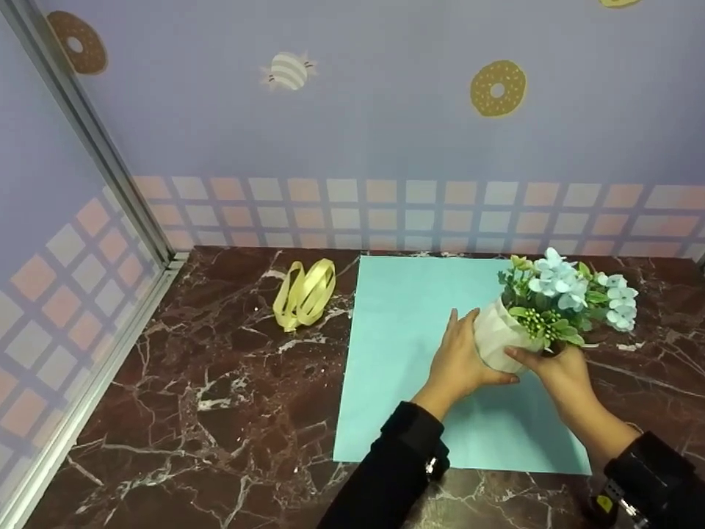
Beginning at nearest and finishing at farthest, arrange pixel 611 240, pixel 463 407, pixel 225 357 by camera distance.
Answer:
1. pixel 463 407
2. pixel 225 357
3. pixel 611 240

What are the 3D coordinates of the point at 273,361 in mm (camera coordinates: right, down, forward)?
(-136, 170, 684)

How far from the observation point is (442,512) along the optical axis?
0.494 meters

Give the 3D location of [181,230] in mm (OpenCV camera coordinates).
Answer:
(-381, -76, 909)

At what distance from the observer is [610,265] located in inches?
30.60

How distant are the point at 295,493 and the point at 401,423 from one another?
196 mm

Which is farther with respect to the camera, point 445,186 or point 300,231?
point 300,231

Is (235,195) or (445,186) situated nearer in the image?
(445,186)

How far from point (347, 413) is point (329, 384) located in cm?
6.1

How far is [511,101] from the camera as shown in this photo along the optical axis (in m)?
0.616

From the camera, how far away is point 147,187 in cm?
83.0

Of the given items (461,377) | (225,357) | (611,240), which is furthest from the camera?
(611,240)

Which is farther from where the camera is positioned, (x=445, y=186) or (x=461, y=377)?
(x=445, y=186)

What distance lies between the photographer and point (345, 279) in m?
0.810

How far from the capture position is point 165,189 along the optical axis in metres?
0.826

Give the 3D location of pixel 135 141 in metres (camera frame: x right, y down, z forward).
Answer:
(-0.395, -0.224, 0.750)

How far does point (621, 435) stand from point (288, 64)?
68.7 cm

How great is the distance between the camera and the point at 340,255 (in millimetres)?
861

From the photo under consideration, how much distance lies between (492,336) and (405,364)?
18.5 cm

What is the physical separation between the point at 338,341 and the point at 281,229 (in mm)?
303

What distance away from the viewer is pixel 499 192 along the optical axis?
0.730m

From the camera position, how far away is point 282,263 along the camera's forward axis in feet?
2.834

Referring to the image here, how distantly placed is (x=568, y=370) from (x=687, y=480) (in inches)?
5.99
